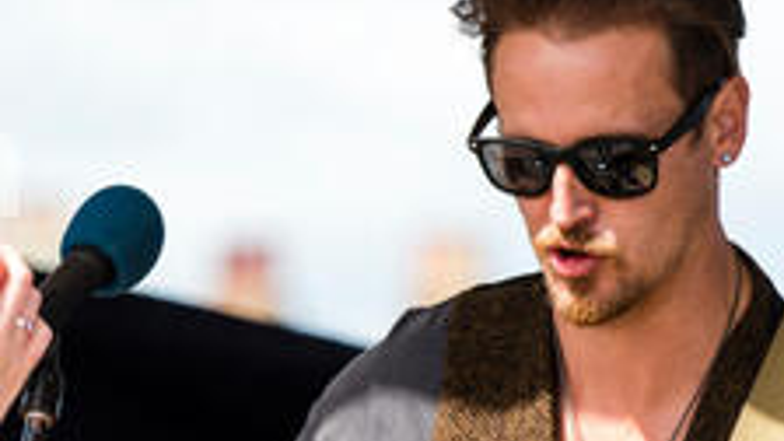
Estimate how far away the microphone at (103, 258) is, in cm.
562.5
